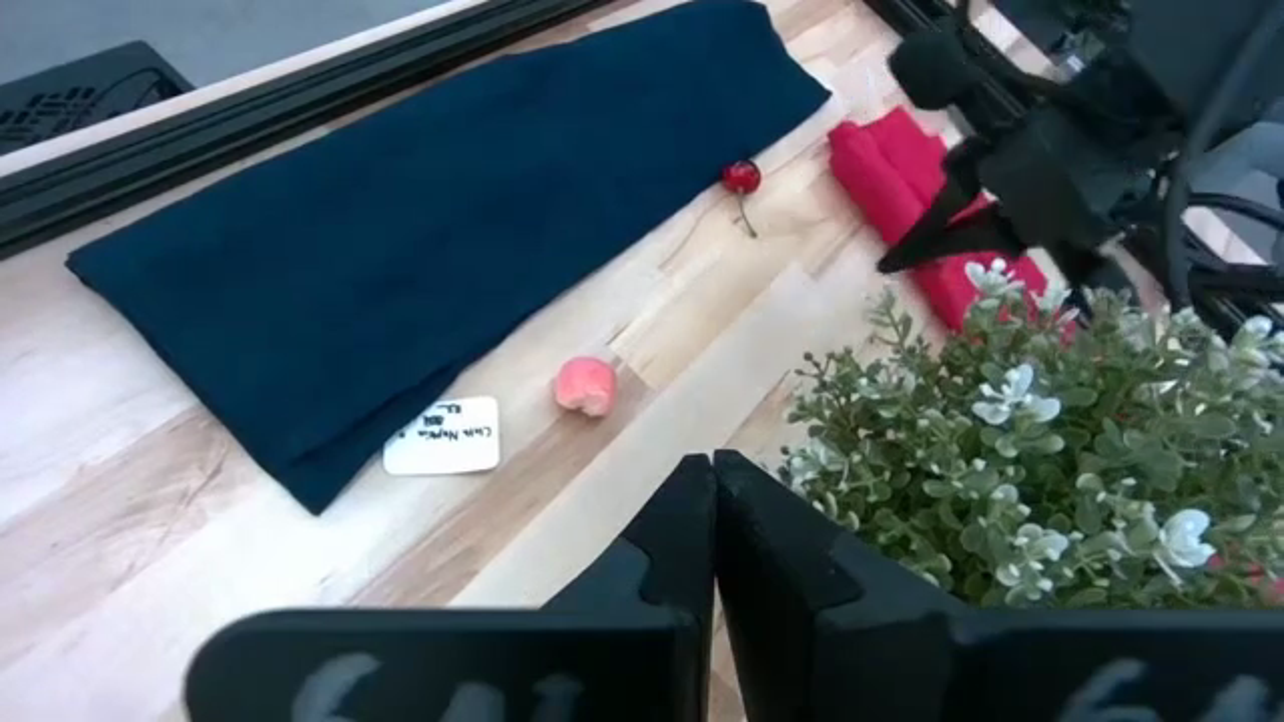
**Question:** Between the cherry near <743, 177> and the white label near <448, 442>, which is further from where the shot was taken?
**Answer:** cherry

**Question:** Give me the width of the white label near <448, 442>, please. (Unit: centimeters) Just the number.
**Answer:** 4.5

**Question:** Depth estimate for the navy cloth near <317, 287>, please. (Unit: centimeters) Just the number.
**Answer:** 29.7

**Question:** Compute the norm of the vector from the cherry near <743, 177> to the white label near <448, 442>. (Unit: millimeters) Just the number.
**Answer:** 258

